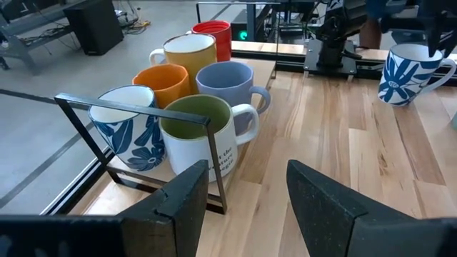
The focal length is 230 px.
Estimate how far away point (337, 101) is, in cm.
51.9
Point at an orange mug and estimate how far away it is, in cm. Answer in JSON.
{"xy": [164, 78], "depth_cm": 39.5}
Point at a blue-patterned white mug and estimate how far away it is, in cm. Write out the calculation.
Location: (410, 67)
Edges: (384, 67), (441, 85)
Apparent size = sqrt((441 - 384)^2 + (85 - 67)^2) = 60 px
Real size ≈ 11.9 cm
Depth = focal length * real size / apparent size = 230 * 11.9 / 60 = 45.6 cm
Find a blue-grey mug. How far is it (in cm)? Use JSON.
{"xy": [224, 78], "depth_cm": 38.8}
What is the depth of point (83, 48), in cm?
312.3
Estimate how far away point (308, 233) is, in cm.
8.5
